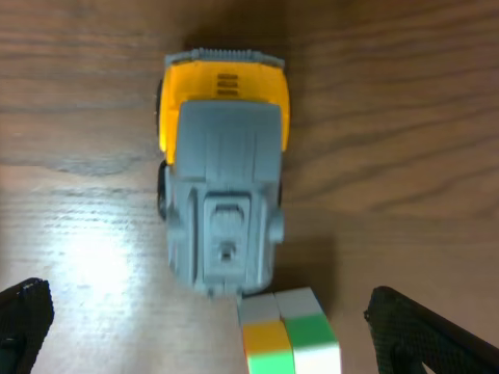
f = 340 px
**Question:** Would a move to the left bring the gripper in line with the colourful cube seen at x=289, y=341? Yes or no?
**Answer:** No

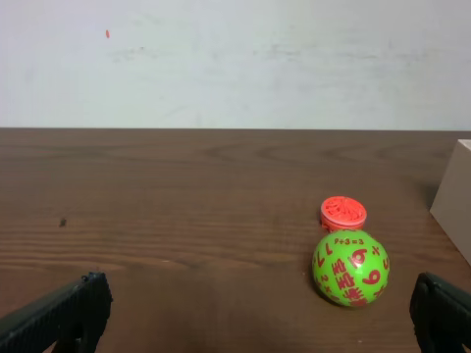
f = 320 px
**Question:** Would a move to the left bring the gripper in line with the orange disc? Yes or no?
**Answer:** No

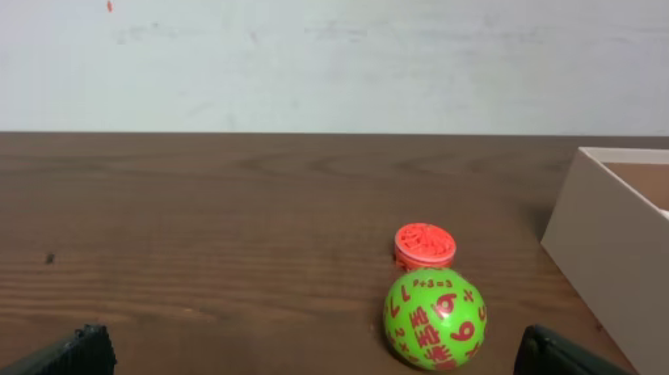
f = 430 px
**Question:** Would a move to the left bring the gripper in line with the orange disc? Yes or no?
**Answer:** No

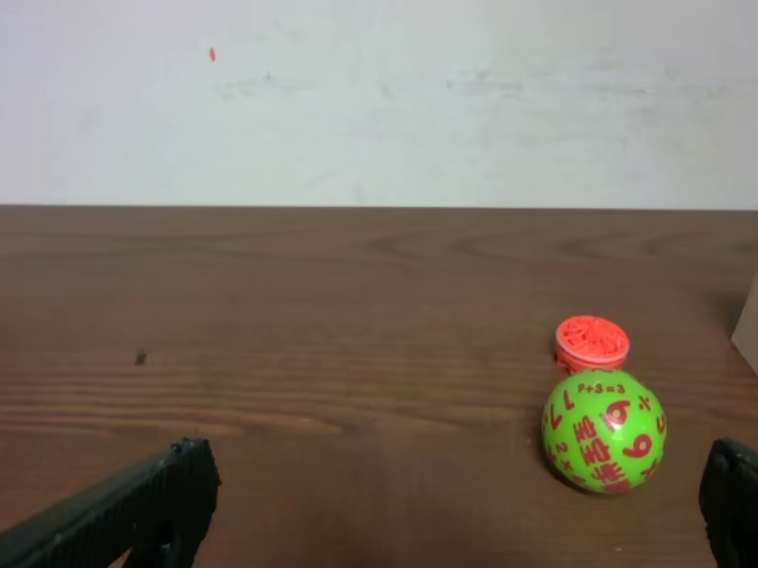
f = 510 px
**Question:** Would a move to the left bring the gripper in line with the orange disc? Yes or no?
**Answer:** No

